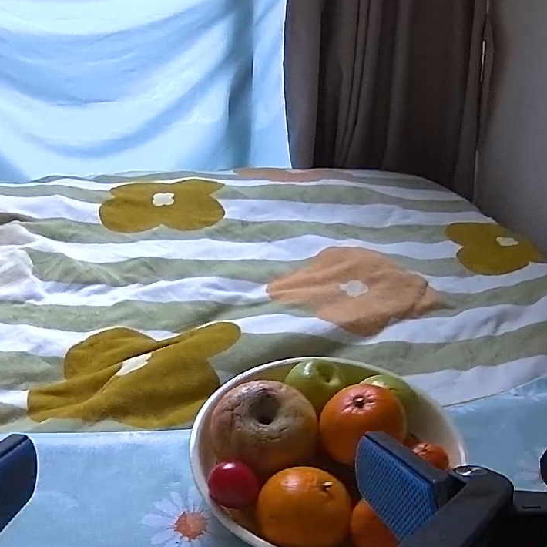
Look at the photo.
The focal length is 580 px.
<question>closest to cam between the small red tomato at (233, 481) and the white bowl? Use a full sentence.</question>
<answer>Of the small red tomato at (233, 481) and the white bowl, the one in front from the camera's view is the small red tomato.</answer>
<question>Give your best guess for how wide the small red tomato at (233, 481) is. Answer in cm. Use a full sentence.</question>
<answer>In reality, the small red tomato at (233, 481) is 3.2 cm wide.</answer>
<question>Which is at a greater distance from the camera, the orange at (301, 505) or the blue daisy cloth? Use a full sentence.</question>
<answer>Between the blue daisy cloth and the orange at (301, 505), the one that lies farther from the camera is the blue daisy cloth.</answer>
<question>Not the pixel distance, the real one: how far is the orange at (301, 505) from the blue daisy cloth at (117, 523) in cm? Use a full sentence.</question>
<answer>The estimated distance from the blue daisy cloth at (117, 523) to the orange at (301, 505) is 13.0 cm.</answer>
